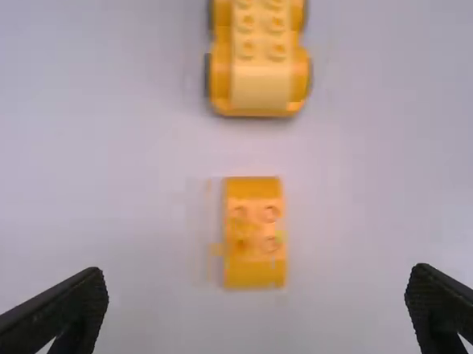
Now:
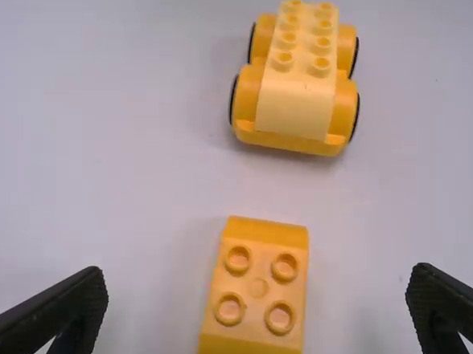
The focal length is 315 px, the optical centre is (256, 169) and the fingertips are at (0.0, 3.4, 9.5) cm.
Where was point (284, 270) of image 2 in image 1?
[269, 215]
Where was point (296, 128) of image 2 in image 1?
[263, 102]
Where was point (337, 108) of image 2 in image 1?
[293, 79]
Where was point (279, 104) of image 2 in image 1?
[249, 88]
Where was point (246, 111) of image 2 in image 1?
[221, 91]
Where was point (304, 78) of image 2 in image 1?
[266, 64]
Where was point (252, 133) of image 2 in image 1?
[228, 109]
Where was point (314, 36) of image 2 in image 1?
[268, 12]
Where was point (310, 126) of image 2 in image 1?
[273, 101]
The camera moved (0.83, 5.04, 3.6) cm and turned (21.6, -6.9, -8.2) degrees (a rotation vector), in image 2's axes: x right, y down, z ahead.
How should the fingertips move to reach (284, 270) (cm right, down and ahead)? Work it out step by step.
Same point in image 1: (269, 215)
Lens distortion: small
Corrected for the turn = (269, 215) rotated by (-21.6, 6.9, 8.2) degrees = (295, 356)
Shift in y = 356 - 270 = 86 px
Pixels from centre = 356 - 169 = 187 px
Depth = (focal length * move down - pixels from centre * move ahead) / shift = (315 * 5.04 - 187 * 3.6) / 86 = (1587.6 - 673.2) / 86 = 914.4 / 86 = 10.6 cm
Right of the camera = (x - centre x) * depth / focal length = (284 - 256) * 10.6 / 315 = 0.9 cm
Down from the camera = (y - centre y) * depth / focal length = (270 - 169) * 10.6 / 315 = 3.4 cm
From the fingertips = (right, down, depth) - fingertips = (0.9, 3.4, 10.6) - (0.0, 3.4, 9.5) = (0.9, 0.0, 1.1) cm
Would the fingertips close on that exact spot? maybe
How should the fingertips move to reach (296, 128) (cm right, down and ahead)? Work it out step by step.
Same point in image 1: (263, 102)
Lens distortion: small
Corrected for the turn = (263, 102) rotated by (-21.6, 6.9, 8.2) degrees = (302, 226)
Shift in y = 226 - 128 = 98 px
Pixels from centre = 226 - 169 = 57 px
Depth = (focal length * move down - pixels from centre * move ahead) / shift = (315 * 5.04 - 57 * 3.6) / 98 = (1587.6 - 205.2) / 98 = 1382.4 / 98 = 14.1 cm
Right of the camera = (x - centre x) * depth / focal length = (296 - 256) * 14.1 / 315 = 1.8 cm
Down from the camera = (y - centre y) * depth / focal length = (128 - 169) * 14.1 / 315 = -1.8 cm
From the fingertips = (right, down, depth) - fingertips = (1.8, -1.8, 14.1) - (0.0, 3.4, 9.5) = (1.8, -5.2, 4.6) cm
Would the fingertips close on that exact spot? no
